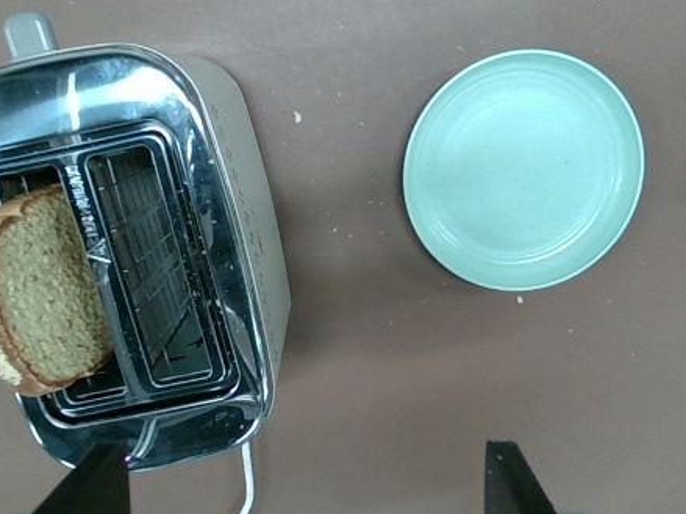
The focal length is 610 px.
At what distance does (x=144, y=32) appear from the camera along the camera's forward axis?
1.559 feet

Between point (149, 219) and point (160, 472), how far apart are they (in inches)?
13.03

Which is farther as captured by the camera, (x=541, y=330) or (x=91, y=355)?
(x=541, y=330)

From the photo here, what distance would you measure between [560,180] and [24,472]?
56.1 cm

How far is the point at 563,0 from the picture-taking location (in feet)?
1.560

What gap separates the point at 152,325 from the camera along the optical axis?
14.33 inches

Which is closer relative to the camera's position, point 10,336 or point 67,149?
point 10,336

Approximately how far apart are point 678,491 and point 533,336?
231mm

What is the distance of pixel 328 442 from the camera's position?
58.2cm

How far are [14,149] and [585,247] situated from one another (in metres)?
0.434

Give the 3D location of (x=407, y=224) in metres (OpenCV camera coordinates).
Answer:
(0.055, -0.029, 0.525)

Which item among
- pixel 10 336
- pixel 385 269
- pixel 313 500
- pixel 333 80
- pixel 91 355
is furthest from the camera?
pixel 313 500

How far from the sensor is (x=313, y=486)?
0.596 m

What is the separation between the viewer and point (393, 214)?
52.2 cm

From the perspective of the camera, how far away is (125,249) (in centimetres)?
34.7

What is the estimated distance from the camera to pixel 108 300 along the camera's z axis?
0.346 metres

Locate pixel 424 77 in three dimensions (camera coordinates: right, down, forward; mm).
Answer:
(67, -148, 490)

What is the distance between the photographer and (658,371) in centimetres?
57.0

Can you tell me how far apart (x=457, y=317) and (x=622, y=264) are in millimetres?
156

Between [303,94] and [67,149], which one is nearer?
[67,149]

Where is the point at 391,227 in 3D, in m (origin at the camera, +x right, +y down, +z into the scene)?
(0.042, -0.026, 0.525)

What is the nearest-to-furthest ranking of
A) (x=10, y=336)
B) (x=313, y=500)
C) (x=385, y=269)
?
(x=10, y=336) < (x=385, y=269) < (x=313, y=500)

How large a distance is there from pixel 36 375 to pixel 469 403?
388 mm
